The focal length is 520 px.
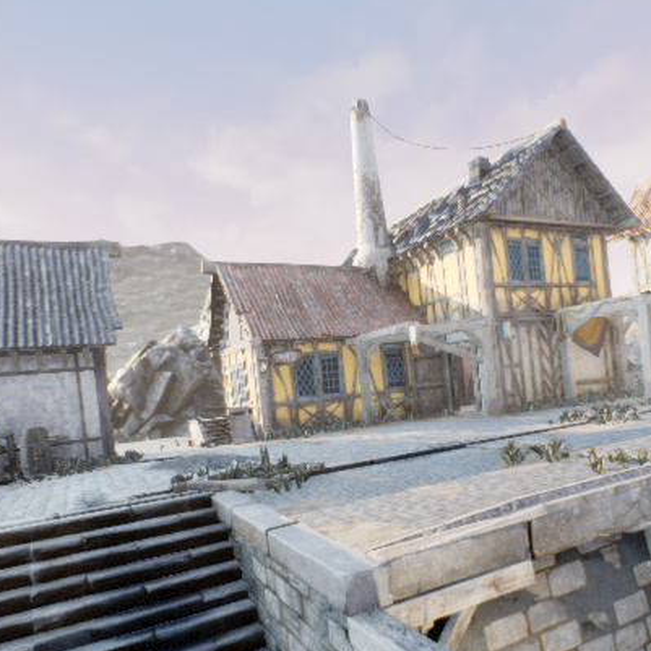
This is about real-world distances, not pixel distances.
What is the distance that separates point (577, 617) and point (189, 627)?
3.96 metres

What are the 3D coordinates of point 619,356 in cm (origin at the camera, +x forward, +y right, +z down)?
(1763, 1029, 112)

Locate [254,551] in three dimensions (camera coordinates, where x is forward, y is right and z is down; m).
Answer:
(5.55, -0.79, 2.53)

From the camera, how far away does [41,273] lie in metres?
14.2

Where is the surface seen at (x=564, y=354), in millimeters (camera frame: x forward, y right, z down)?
(16505, 7779, 998)

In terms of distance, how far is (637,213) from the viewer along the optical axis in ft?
80.6

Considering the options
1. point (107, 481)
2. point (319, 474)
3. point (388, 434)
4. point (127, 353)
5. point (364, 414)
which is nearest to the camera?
point (319, 474)

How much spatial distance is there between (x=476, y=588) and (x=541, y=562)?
3.45 feet

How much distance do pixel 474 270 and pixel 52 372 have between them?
12110 mm

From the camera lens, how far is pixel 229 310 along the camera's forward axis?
1815 cm

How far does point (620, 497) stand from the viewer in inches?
187

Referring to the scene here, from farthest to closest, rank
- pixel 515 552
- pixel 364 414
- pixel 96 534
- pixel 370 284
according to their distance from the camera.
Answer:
1. pixel 370 284
2. pixel 364 414
3. pixel 96 534
4. pixel 515 552

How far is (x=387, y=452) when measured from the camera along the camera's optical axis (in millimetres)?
9641

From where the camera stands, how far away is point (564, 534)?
4369mm

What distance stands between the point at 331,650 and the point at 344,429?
12361mm

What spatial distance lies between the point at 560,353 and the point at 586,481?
41.4 ft

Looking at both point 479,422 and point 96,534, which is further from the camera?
point 479,422

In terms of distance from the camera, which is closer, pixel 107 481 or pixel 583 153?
pixel 107 481

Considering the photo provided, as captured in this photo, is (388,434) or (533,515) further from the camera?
(388,434)

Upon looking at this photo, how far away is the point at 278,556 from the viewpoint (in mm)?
4637

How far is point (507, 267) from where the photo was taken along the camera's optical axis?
1631cm

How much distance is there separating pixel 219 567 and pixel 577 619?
4.01 meters

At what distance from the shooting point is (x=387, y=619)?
10.7 ft
